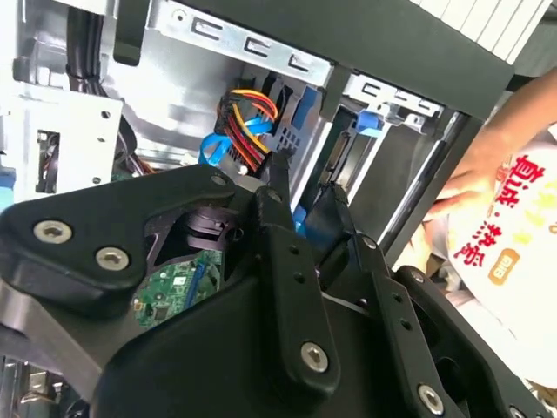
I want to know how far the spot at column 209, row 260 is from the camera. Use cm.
It's about 39 cm away.
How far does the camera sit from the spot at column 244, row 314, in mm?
Its depth is about 74 mm.
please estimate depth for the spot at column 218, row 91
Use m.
Close to 0.32 m.
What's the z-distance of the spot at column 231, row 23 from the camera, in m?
Around 0.13 m.
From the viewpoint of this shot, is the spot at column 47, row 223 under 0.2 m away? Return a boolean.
true
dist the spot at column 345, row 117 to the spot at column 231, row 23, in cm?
About 10 cm apart.
